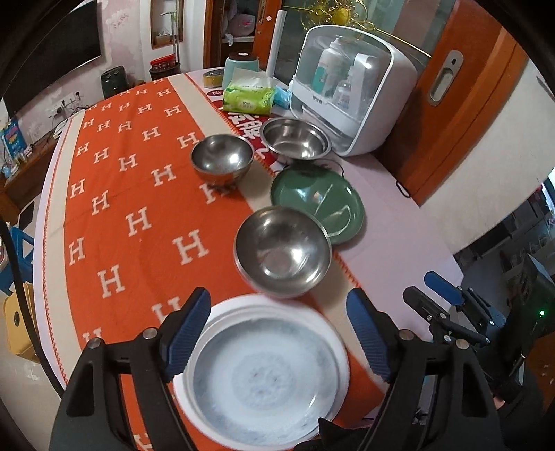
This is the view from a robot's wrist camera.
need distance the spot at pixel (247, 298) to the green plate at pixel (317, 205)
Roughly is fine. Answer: about 21 centimetres
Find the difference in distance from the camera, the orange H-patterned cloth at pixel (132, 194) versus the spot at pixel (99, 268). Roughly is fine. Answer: about 7 centimetres
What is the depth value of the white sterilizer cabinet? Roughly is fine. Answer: about 34 centimetres
